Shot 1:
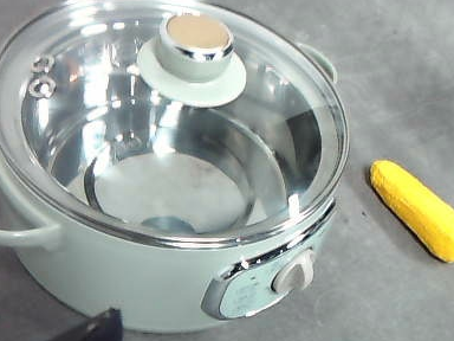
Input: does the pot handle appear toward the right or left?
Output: right
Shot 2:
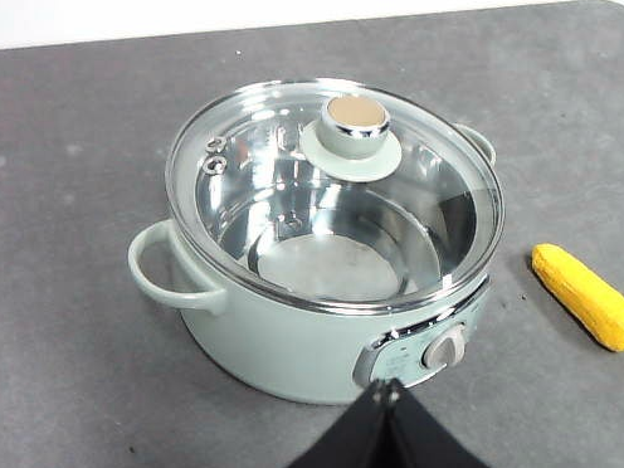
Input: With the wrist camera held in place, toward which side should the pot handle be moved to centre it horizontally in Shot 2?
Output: right
